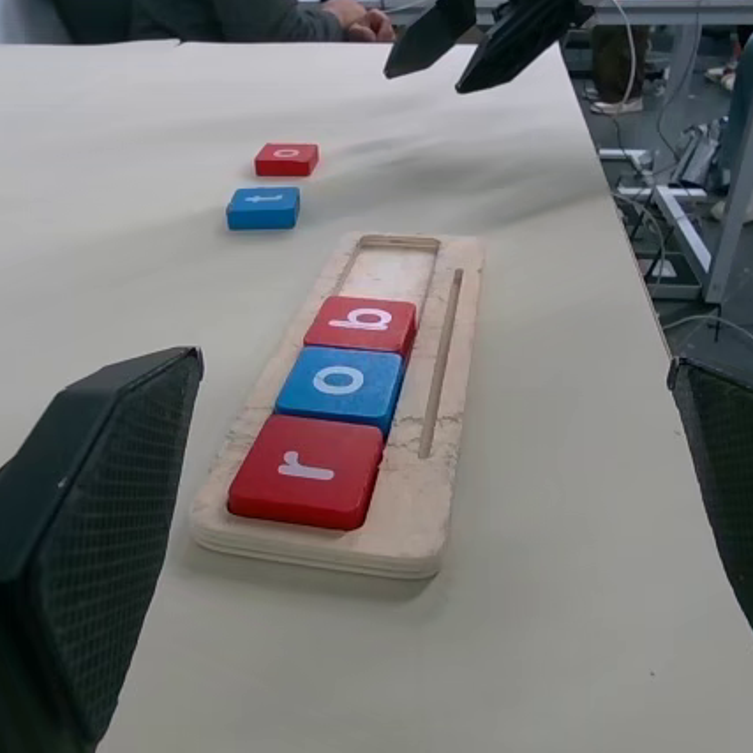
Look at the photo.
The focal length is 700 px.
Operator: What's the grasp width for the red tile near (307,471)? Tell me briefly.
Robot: Around 3.0 centimeters, I'd say.
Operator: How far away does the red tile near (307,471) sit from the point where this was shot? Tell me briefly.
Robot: Looks like 15.6 centimeters.
